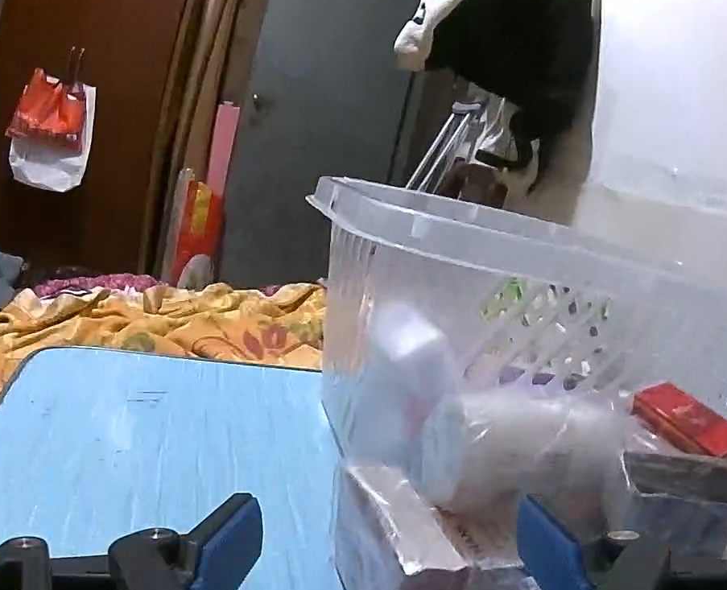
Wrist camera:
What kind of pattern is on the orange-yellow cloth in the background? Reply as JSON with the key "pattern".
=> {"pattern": "floral"}
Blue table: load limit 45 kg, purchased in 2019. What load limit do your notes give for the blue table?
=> 45 kg
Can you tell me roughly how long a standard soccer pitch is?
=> A standard soccer pitch is roughly 105 meters long.
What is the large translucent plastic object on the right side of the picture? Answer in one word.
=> Basket
Which sits closer to the camera, the point at x=417, y=427 or the blue table at pixel x=131, y=434, in this frame?
=> Going with the point at x=417, y=427.
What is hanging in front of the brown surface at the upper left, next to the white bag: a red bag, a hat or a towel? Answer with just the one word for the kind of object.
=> Bag
Does the camera see the point at pixel x=691, y=418 from a shorter distance than the point at pixel x=695, y=63? Reply YES or NO.
=> YES
Which is further off, the point at x=129, y=108 or the point at x=626, y=571?
=> The point at x=129, y=108, I'd say.
